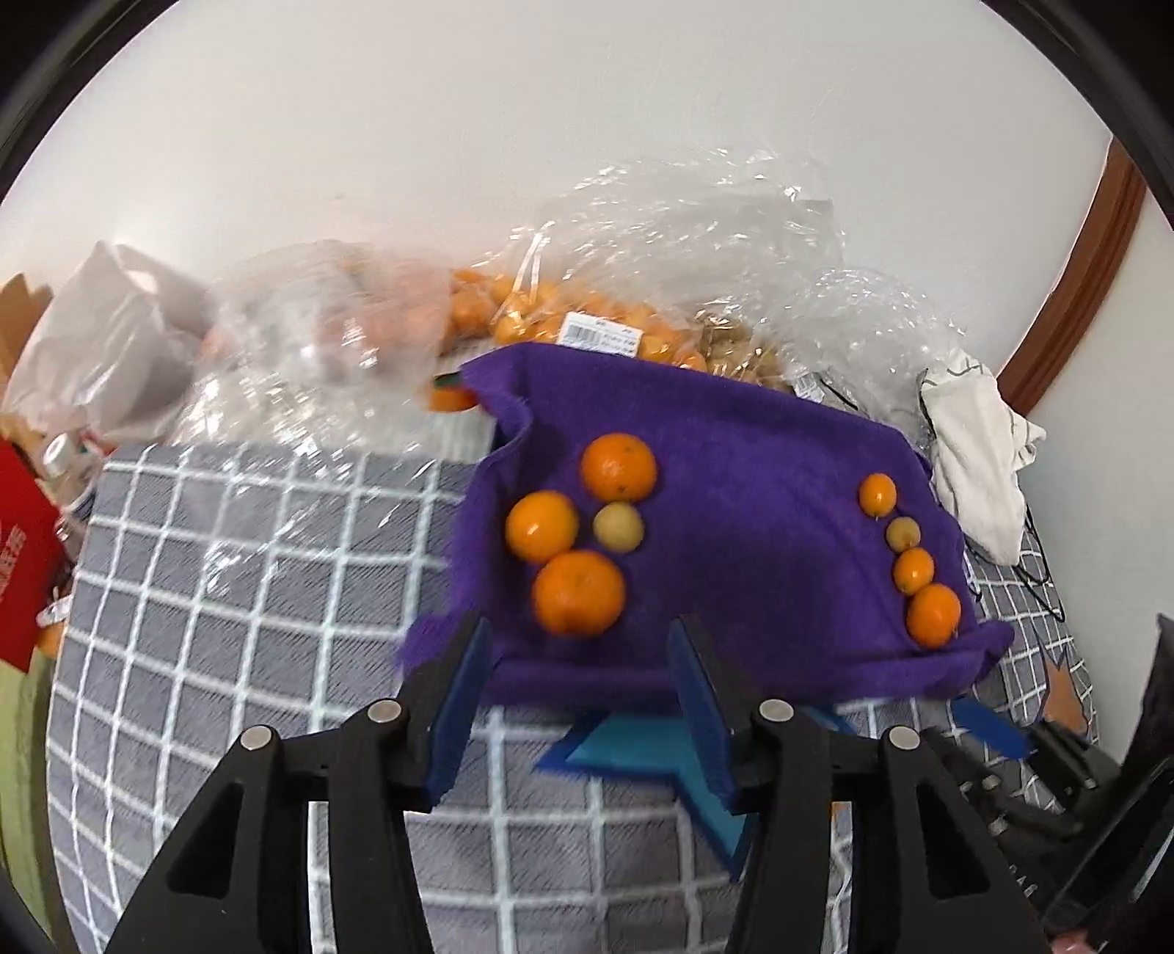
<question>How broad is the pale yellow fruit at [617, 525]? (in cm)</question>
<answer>2.4 centimeters</answer>
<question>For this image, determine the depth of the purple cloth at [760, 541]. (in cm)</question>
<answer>25.7 centimeters</answer>
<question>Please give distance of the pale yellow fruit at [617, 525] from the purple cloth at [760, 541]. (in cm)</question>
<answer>9.7 centimeters</answer>
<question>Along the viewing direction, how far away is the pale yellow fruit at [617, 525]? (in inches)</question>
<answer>8.8 inches</answer>
